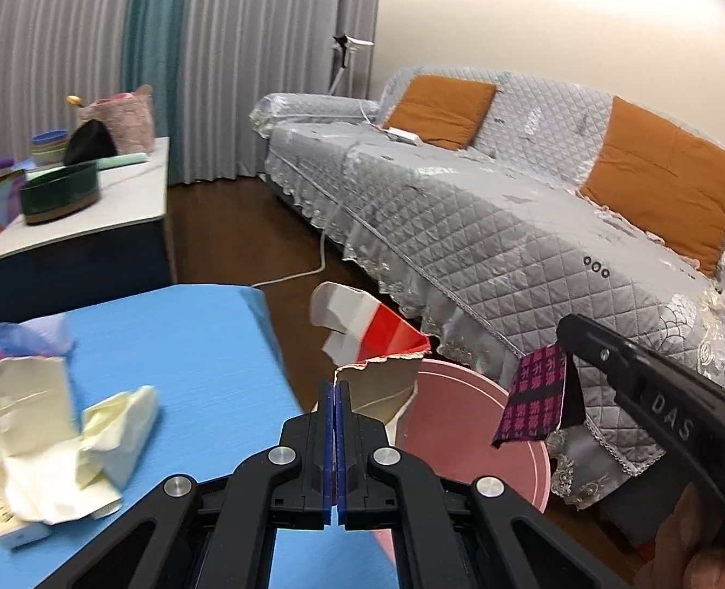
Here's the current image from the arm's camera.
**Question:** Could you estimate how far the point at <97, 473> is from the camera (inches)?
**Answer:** Roughly 5.9 inches from the viewpoint.

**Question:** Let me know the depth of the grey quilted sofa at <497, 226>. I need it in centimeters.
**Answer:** Estimated at 55.7 centimeters.

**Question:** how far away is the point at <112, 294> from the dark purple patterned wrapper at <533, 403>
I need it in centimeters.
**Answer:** The distance is about 45.4 centimeters.

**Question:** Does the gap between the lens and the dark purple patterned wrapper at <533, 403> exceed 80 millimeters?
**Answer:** yes

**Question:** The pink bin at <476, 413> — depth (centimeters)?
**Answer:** It's about 37.2 centimeters away.

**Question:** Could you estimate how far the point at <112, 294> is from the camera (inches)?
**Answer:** It's 13.3 inches away.

